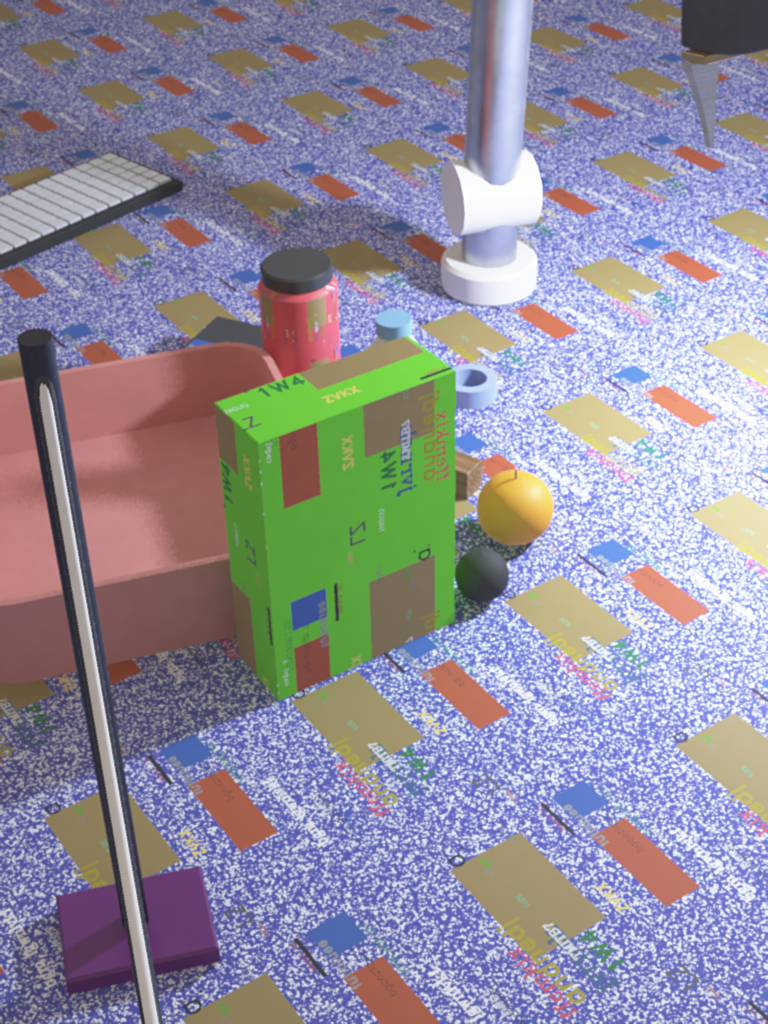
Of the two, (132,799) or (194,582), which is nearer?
(132,799)

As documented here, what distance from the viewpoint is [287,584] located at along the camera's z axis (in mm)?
1125

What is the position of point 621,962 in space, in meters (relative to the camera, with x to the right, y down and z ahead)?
(0.146, 0.277, 0.987)

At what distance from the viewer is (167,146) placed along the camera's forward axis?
78.56 inches

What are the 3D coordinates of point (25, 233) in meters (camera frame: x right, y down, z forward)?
(-0.396, -0.307, 1.772)

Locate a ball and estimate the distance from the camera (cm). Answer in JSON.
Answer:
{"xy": [482, 575], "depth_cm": 124.0}

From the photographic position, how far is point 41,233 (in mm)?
1773

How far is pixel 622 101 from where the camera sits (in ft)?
6.824

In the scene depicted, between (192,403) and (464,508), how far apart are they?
0.931ft

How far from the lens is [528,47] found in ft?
4.945

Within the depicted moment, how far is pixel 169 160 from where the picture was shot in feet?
6.435

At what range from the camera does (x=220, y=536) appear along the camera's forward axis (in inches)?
52.76

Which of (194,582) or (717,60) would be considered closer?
(717,60)

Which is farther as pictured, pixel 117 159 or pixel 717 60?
pixel 117 159

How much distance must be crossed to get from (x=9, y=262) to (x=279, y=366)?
0.453 metres

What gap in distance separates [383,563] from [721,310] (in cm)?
62.7

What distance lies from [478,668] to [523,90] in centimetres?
61.8

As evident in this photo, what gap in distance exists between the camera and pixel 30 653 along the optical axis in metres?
1.189
